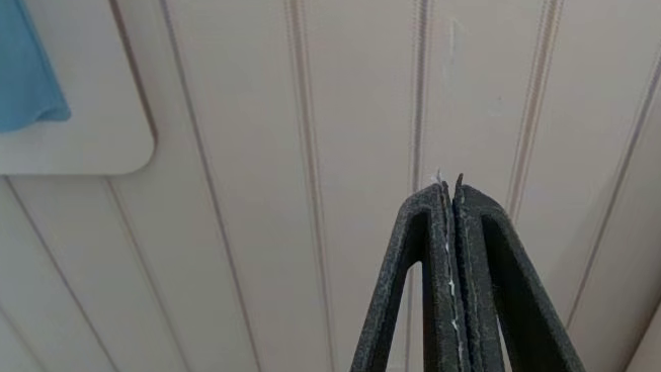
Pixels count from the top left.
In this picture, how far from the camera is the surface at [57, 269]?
The depth is 910 mm.
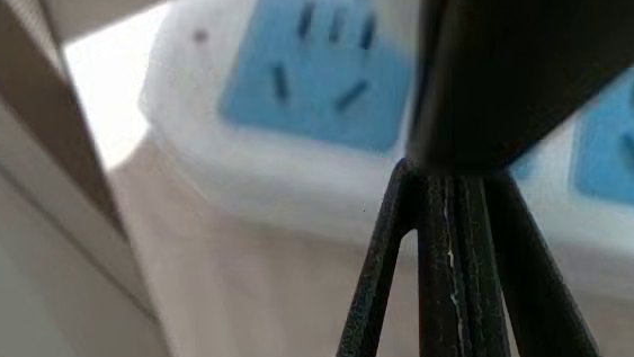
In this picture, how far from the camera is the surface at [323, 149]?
The depth is 160 mm.
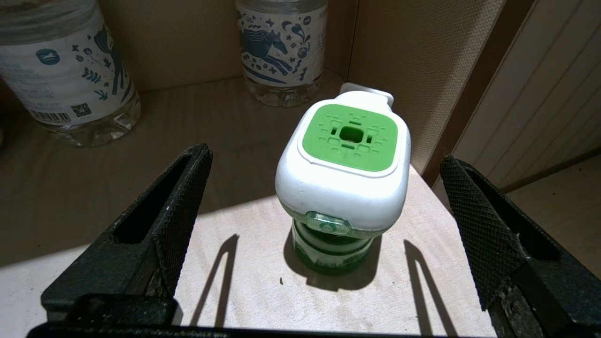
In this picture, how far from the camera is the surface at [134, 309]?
The depth is 58 mm.
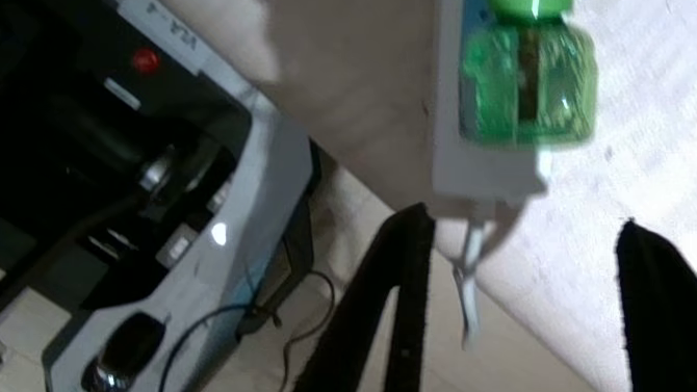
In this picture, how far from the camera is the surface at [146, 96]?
The depth is 858 mm.
